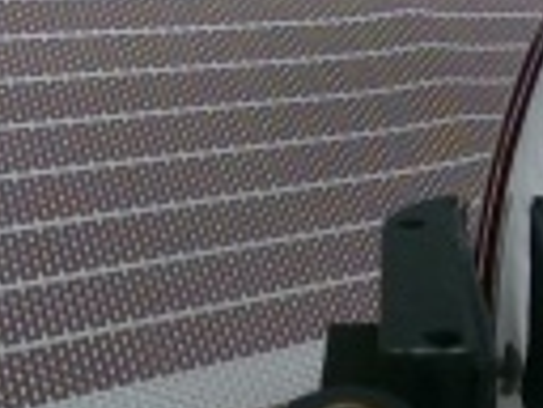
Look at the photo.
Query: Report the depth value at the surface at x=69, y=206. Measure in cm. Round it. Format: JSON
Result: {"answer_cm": 20}
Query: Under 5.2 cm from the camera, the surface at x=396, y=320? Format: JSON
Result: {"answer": false}
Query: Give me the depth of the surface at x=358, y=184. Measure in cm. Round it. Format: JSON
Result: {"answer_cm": 22}
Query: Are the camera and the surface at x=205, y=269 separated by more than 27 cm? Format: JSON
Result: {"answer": false}
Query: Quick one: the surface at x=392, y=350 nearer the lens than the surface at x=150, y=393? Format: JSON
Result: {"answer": true}
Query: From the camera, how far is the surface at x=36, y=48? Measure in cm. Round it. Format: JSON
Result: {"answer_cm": 22}
